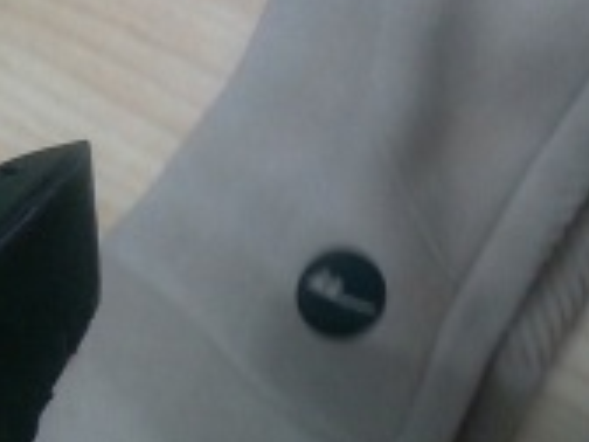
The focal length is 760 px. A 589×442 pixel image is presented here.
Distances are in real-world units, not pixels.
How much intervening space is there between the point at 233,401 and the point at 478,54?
3.45 inches

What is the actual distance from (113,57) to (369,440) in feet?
0.392

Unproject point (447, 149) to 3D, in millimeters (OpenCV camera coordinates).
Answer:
(32, -15, 156)

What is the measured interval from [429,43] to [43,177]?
91 mm

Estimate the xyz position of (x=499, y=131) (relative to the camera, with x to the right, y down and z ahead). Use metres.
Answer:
(0.042, -0.018, 0.154)

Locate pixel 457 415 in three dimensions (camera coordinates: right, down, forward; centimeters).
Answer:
(3.1, 3.7, 14.7)

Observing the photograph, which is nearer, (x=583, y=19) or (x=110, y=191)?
(x=583, y=19)

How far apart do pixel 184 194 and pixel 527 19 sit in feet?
0.284

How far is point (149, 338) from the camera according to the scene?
0.171 m

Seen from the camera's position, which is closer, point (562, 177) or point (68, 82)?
point (562, 177)

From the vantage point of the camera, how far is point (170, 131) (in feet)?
0.627

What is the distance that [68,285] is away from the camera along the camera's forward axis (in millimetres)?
94

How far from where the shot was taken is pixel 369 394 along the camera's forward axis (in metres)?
0.152

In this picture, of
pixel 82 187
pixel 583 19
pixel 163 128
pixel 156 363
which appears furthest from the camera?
pixel 163 128

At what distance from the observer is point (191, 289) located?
0.173 metres

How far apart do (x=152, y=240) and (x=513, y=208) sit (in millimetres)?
82

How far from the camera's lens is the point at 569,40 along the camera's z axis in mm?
148

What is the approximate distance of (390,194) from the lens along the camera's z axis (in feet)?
0.520

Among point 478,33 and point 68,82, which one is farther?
point 68,82

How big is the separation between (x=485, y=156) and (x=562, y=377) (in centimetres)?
4.5

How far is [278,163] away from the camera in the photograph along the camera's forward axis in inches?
6.73

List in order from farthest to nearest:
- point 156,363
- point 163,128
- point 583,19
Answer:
point 163,128, point 156,363, point 583,19

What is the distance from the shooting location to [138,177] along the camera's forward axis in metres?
0.188
